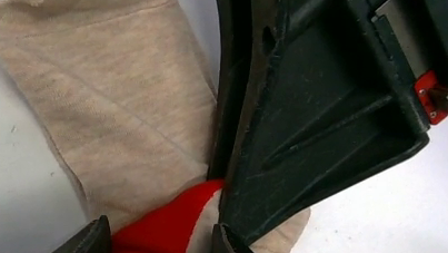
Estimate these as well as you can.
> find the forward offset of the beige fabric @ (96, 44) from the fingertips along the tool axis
Approximately 0.061 metres.
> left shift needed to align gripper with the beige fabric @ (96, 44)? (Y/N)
Y.
